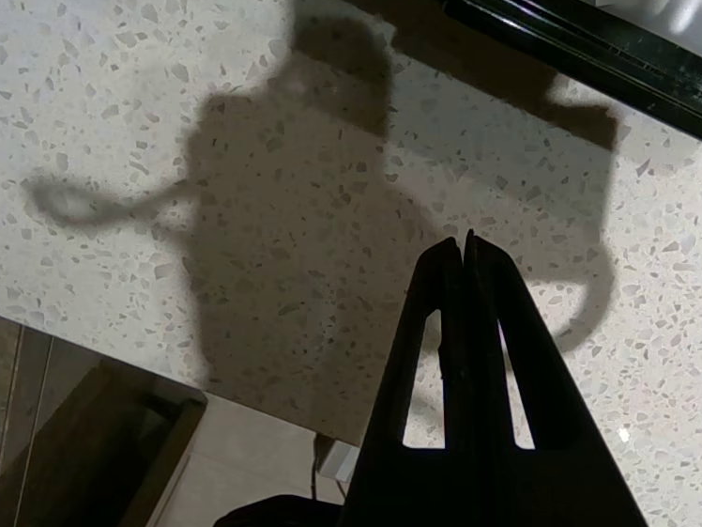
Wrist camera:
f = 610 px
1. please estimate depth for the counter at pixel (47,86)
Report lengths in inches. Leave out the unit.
7.3
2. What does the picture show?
A black gripper hovers over a pale speckled counter with dark shadows cast across it.
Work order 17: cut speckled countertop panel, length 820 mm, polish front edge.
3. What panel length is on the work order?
The work order gives a panel length of 820 mm.
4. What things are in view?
A speckled countertop, a black gripper, shadows, a shiny black edge at the top right, and part of the floor with a brown wooden-looking item.
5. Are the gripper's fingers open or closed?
Closed, or nearly so
